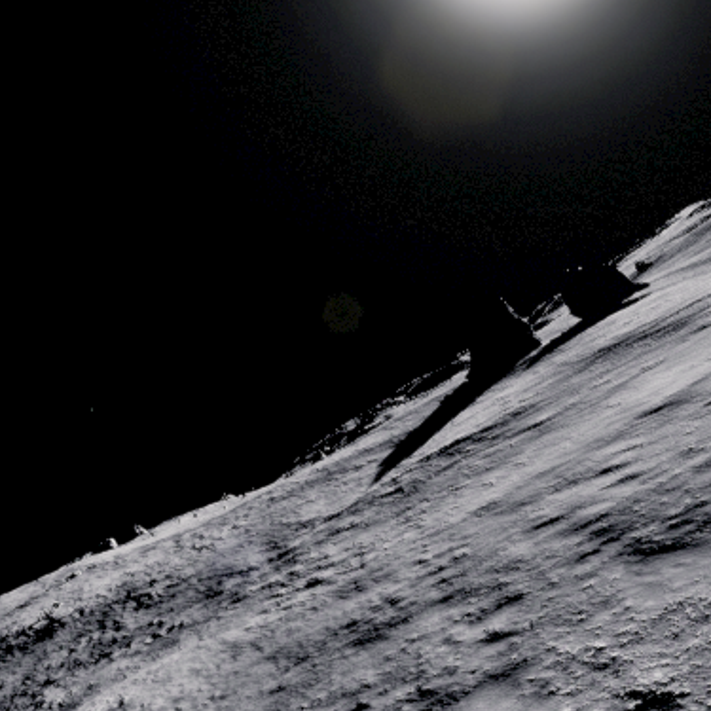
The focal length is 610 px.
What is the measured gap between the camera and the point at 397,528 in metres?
20.4

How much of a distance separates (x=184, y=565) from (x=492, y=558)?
105 feet

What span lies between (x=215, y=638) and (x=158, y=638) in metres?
8.04

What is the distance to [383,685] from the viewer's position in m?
8.99

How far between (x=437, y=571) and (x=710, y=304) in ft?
63.8

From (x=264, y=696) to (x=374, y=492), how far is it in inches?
762

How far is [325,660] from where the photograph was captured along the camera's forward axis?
1187cm

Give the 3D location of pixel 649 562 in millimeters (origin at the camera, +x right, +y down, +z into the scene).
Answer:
(3712, 2706, 7899)

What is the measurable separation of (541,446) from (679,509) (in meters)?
10.6

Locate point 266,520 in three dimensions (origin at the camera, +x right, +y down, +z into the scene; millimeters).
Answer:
(-6345, 11797, 41014)

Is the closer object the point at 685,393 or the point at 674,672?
the point at 674,672

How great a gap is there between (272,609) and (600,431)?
1143 cm

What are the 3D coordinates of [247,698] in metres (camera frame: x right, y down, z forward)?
(-2.40, 7.63, 12.46)

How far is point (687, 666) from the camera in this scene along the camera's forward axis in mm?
5510

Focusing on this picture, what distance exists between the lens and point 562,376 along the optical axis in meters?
31.4

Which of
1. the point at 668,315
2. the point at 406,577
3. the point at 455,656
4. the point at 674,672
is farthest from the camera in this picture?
the point at 668,315

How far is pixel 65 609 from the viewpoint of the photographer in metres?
44.8

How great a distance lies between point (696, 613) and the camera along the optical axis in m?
6.23

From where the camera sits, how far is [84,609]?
1610 inches

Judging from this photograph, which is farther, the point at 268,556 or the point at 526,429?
the point at 268,556

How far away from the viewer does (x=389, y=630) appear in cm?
1136

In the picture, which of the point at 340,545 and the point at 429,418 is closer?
the point at 340,545

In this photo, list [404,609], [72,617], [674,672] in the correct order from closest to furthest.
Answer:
[674,672] < [404,609] < [72,617]
